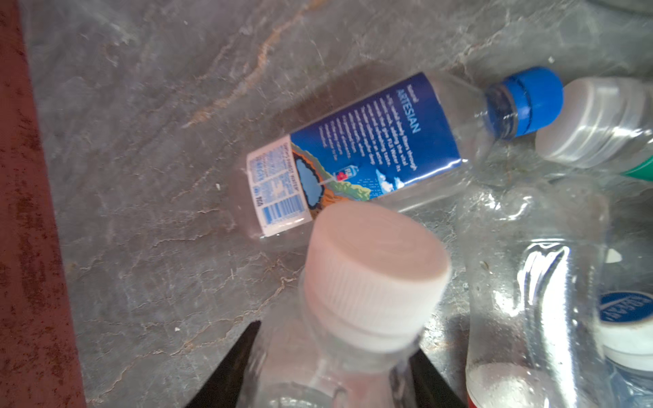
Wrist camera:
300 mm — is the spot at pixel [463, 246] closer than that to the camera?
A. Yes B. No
A

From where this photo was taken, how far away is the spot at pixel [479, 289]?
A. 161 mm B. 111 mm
A

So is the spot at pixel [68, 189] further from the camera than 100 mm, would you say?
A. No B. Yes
B

